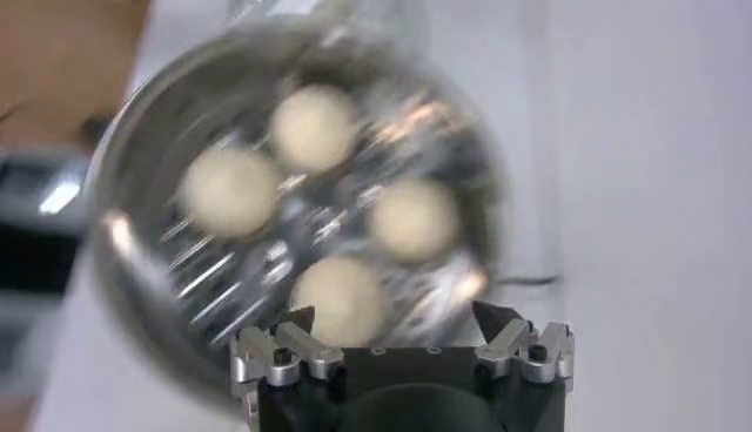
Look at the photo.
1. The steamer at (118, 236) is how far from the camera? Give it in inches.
10.7in
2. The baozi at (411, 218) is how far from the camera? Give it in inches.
12.7in
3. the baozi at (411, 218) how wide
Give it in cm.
7.0cm
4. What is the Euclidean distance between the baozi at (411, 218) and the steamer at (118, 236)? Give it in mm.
219mm
